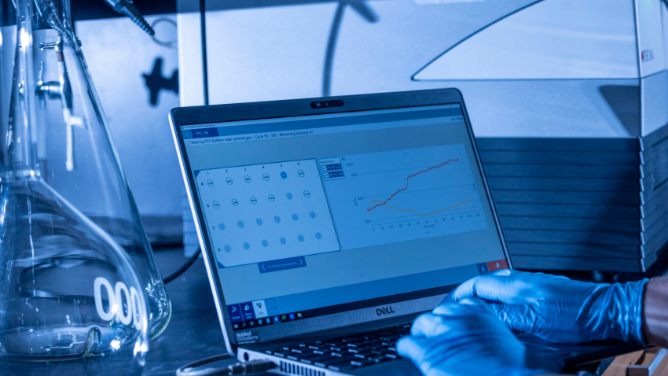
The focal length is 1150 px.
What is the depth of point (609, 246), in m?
1.200
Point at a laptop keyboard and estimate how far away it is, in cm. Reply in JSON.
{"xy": [346, 348], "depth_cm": 94.1}
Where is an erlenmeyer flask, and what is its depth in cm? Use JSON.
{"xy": [83, 140], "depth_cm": 97.3}
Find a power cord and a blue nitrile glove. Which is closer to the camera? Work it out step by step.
Power cord: pixel (224, 370), depth ≈ 90.2 cm
Blue nitrile glove: pixel (560, 306), depth ≈ 101.6 cm
Compare the depths: 90.2 < 101.6
Closer: power cord
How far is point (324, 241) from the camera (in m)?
1.023
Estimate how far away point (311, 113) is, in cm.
106.1
